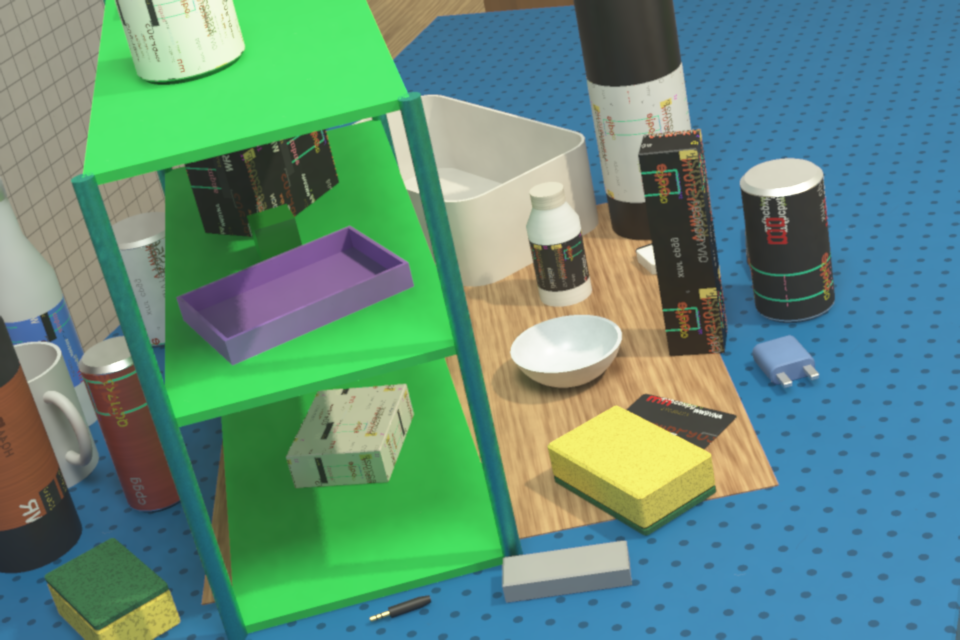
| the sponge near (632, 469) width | 7 centimeters |
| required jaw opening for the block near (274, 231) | 3 centimeters |
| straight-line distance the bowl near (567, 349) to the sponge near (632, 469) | 24 centimeters |
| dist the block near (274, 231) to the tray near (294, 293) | 7 centimeters |
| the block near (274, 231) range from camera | 115 centimeters |
